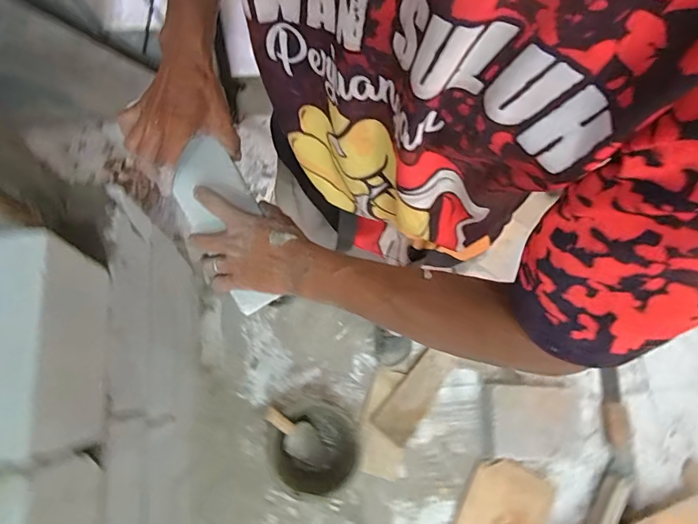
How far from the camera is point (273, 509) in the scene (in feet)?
3.697

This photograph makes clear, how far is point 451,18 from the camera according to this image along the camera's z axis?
0.190m

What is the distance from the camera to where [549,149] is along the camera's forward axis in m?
0.208

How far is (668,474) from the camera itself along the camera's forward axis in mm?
1260

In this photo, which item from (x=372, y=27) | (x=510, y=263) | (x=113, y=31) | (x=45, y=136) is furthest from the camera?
(x=45, y=136)

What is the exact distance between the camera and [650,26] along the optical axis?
16.3cm

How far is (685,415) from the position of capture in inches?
52.06

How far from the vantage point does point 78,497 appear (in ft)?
1.734

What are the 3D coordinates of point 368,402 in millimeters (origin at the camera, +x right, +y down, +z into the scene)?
(53, 393, 1228)

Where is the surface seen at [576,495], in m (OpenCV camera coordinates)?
(0.617, 0.635, 1.217)

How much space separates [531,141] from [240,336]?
1.178 meters

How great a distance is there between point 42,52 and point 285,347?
0.956m

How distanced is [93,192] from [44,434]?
1.453 ft

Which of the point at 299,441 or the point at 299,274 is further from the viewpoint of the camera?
the point at 299,441

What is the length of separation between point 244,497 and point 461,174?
113.3cm

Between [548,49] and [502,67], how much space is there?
2.4cm

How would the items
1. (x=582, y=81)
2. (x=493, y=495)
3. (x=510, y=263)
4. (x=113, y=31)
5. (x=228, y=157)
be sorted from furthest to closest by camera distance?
(x=493, y=495) → (x=113, y=31) → (x=510, y=263) → (x=228, y=157) → (x=582, y=81)

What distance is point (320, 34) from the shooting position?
29.2 cm

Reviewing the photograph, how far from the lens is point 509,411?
1199 mm

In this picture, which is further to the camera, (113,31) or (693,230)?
(113,31)

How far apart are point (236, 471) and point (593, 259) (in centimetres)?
117.9

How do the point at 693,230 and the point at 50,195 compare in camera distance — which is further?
the point at 50,195

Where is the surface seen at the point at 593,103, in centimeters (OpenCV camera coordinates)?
(10.3, -6.7, 18.9)
